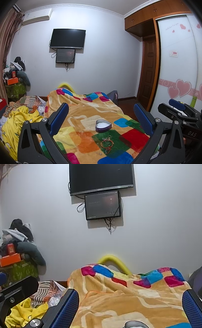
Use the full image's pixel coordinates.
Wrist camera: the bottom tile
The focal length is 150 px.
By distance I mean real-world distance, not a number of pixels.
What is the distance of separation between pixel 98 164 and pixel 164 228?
1046 millimetres

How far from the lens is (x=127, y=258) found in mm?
1765

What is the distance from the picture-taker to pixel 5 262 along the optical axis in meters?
1.557

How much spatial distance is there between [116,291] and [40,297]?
0.738 meters

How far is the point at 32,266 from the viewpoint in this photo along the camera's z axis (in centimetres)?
192.6

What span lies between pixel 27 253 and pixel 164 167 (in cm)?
193.2

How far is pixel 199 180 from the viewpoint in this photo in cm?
140.1

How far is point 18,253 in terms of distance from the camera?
1654 mm

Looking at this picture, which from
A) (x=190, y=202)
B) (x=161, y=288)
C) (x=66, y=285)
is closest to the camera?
(x=161, y=288)

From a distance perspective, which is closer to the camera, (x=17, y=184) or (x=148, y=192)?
(x=148, y=192)

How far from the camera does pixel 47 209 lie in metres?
1.894

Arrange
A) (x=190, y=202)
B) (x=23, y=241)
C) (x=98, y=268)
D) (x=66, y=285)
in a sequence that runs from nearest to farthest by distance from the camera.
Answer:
1. (x=98, y=268)
2. (x=66, y=285)
3. (x=190, y=202)
4. (x=23, y=241)

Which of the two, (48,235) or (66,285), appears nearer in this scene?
(66,285)

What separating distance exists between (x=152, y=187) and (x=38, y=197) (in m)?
1.449

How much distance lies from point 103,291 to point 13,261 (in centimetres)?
129.9

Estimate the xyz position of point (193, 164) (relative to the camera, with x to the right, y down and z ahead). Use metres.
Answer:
(1.026, -0.986, 1.381)

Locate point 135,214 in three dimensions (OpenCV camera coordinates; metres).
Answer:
(0.378, -0.353, 1.656)

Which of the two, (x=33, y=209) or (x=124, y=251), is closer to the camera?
(x=124, y=251)

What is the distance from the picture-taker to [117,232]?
1.740 m

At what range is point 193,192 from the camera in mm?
1446

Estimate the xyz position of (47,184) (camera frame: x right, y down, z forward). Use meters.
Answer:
(-0.727, -0.802, 1.838)

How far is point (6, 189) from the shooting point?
202.3cm

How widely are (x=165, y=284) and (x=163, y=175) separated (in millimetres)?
1250
